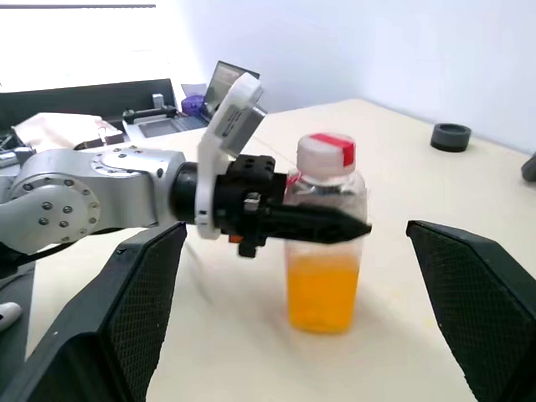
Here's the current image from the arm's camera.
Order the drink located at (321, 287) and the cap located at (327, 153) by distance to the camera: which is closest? the cap
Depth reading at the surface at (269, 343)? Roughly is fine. around 279 mm
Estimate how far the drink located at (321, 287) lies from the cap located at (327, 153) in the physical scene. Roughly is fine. around 110 mm
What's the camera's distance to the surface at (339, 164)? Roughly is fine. around 203 mm
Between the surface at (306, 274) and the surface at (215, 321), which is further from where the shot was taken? the surface at (215, 321)
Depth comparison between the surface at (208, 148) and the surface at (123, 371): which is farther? the surface at (208, 148)
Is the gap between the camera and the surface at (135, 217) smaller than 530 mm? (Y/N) Y
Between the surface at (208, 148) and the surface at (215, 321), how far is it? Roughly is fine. around 163 mm
